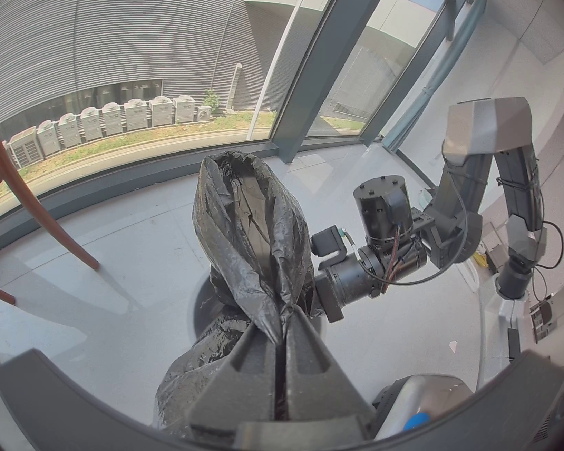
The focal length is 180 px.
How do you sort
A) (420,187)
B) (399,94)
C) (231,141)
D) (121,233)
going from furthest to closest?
(420,187) → (399,94) → (231,141) → (121,233)

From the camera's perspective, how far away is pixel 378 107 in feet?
5.14

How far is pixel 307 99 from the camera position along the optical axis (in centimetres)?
71.3

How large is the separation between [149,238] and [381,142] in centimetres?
297.1

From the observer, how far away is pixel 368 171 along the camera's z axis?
1.44 metres

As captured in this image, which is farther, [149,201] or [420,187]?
[420,187]

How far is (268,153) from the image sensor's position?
0.93 metres

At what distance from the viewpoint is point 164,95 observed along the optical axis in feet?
1.42

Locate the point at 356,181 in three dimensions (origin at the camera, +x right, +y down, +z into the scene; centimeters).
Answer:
(53.5, -31.1, 121.3)

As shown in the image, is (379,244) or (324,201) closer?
(379,244)

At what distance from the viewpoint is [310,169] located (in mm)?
1045

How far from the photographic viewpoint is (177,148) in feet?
2.05

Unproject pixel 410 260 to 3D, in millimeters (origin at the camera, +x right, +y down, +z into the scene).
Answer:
(170, 49, 208)

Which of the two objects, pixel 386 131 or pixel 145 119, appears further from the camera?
pixel 386 131

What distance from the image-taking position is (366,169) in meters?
1.44

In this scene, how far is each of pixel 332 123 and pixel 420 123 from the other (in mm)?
1970

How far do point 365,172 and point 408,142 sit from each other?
1.78m

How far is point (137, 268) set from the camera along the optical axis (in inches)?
15.94

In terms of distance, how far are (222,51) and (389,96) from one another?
1890 mm

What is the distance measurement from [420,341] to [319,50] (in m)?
1.38

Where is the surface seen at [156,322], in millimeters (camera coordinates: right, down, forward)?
(-308, 249, 360)

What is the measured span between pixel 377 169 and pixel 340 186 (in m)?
0.83

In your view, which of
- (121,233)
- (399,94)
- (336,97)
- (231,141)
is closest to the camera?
(121,233)
